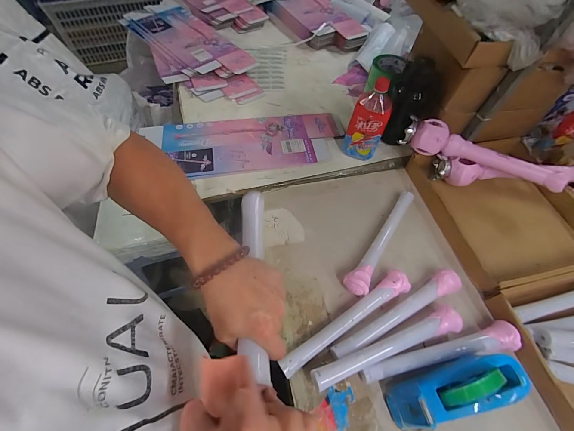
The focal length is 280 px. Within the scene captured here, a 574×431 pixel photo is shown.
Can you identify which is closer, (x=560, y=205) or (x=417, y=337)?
(x=417, y=337)

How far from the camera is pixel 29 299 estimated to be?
0.617 feet

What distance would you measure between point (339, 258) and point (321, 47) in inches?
35.67

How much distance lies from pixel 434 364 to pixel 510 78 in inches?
25.16

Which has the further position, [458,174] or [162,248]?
[162,248]

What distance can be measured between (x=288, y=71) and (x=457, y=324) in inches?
38.20

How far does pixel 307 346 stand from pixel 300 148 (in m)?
0.520

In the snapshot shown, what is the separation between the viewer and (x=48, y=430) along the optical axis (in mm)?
170

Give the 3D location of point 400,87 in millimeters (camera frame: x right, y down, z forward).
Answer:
(293, -330, 722)

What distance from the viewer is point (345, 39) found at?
3.625 feet

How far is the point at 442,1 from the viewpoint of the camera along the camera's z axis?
613mm

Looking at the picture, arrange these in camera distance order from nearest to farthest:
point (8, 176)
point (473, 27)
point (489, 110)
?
1. point (8, 176)
2. point (473, 27)
3. point (489, 110)

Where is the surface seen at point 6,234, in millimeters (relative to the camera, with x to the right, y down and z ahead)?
(-187, 13, 187)

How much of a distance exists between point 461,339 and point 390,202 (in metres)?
0.341

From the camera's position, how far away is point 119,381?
238 millimetres

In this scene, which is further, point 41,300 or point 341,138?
point 341,138

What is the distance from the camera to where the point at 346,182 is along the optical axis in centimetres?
76.3

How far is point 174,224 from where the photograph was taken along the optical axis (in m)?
0.287

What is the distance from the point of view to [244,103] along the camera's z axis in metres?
0.918

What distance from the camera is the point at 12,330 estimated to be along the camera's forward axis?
0.169m

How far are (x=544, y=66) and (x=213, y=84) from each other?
2.923ft

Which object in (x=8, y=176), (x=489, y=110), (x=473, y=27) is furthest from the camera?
(x=489, y=110)

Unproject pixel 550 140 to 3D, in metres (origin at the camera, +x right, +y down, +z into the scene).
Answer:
(0.745, -0.212, 0.789)
